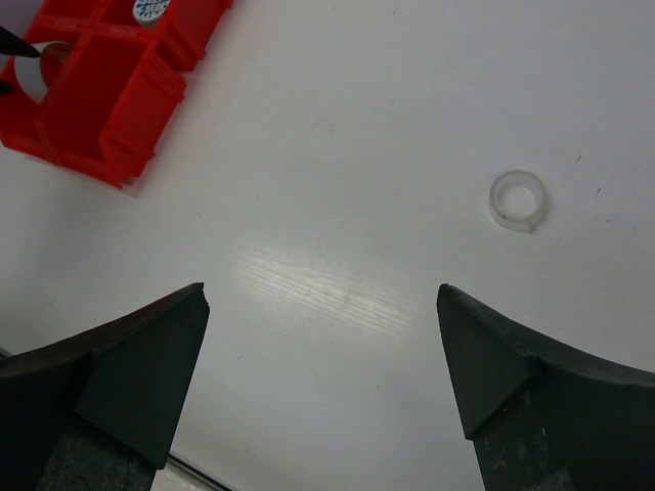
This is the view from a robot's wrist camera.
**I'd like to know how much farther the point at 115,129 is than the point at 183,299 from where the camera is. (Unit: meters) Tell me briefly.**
0.325 meters farther.

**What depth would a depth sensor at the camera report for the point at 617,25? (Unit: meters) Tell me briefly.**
Maybe 0.401 meters.

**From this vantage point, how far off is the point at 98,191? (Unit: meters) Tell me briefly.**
0.531 meters, roughly.

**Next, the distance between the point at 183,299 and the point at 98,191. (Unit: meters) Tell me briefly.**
Best guess: 0.493 meters.

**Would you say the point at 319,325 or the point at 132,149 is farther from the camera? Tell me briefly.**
My answer is the point at 132,149.

